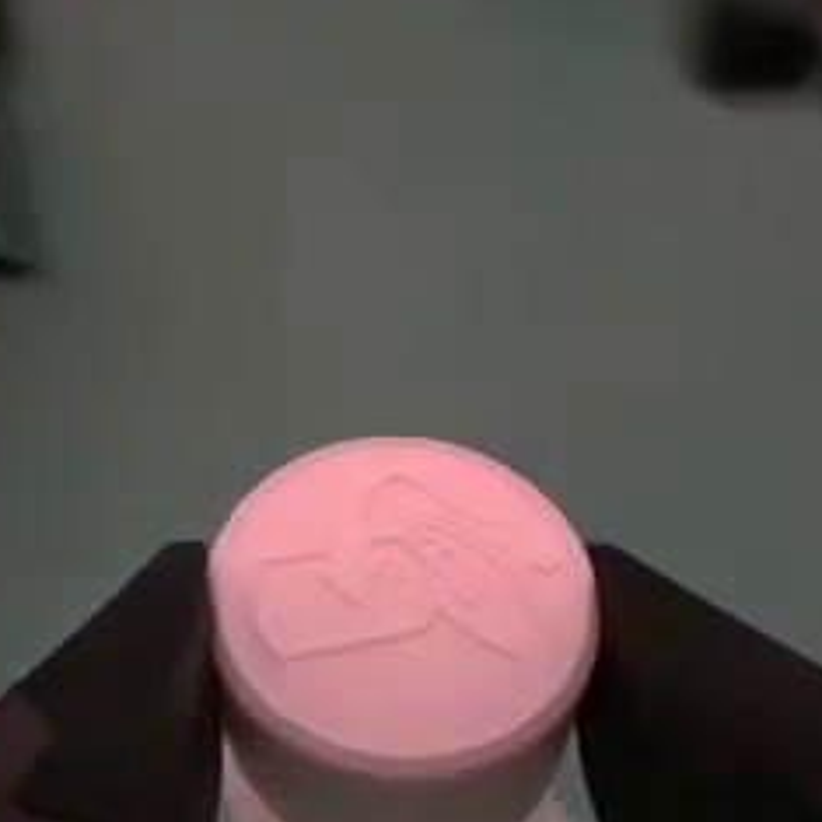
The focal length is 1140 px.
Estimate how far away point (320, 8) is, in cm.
47.8
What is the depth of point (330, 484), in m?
0.097
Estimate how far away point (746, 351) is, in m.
0.344
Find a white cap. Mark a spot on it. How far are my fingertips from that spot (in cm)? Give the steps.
Where the fingertips would meet: at (401, 604), depth ~ 11.0 cm
White cap: at (400, 564), depth ~ 9.0 cm
Ahead = object depth - fingertip depth = 9.0 - 11.0 = -2.0 cm
Right of the fingertips ~ -0.2 cm
Down from the fingertips ~ -0.6 cm
Straight-line distance = sqrt(ahead**2 + right**2 + down**2) = sqrt((-2.0)**2 + (-0.2)**2 + (-0.6)**2) = 2.1 cm
